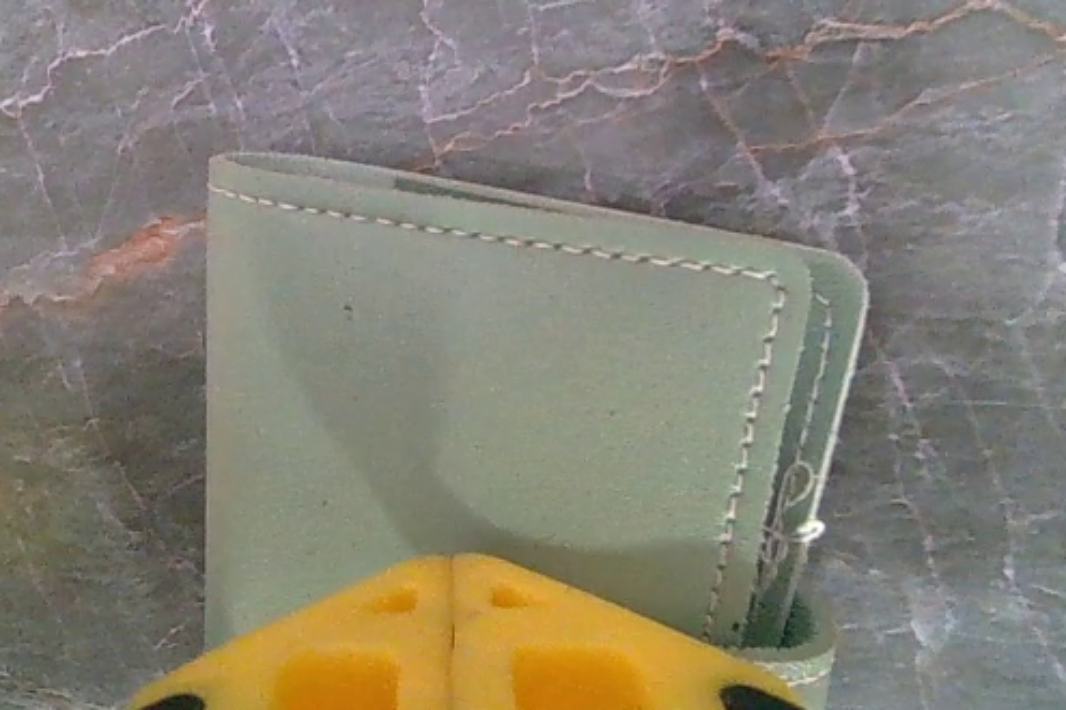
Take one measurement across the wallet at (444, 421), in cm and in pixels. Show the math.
Real span ≈ 7.5 cm
Edges: (207, 394), (827, 465)
Span in the image = √((827 − 207)² + (465 − 394)²) = 624 px
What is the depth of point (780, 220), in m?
0.097
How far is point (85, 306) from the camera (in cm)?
13.7
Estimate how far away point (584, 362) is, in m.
0.091
